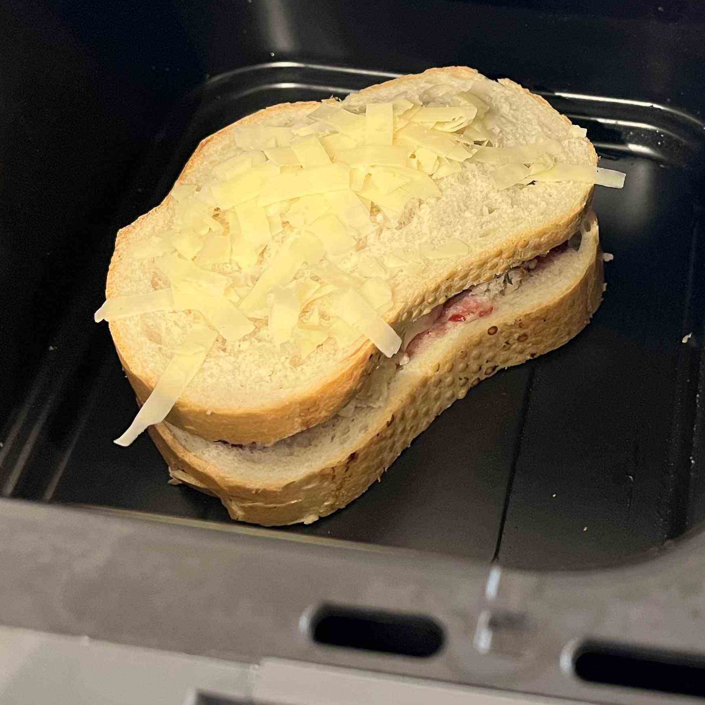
**In this picture, how far from the camera is the bottom bread slice at (394,400) (millimeters)? Number only.**
382

**From where the camera is, is the top bread slice at (339,365) the more distant one compared to pixel (131,160)?**
no

**Distance between pixel (343,279) and the bottom bread slice at (394,400) please
(in millimeters) Number only.**
35

**I'd like to know the distance between the top bread slice at (339,365) and the sandwich at (349,282). (in millimeters) Number only.**
20

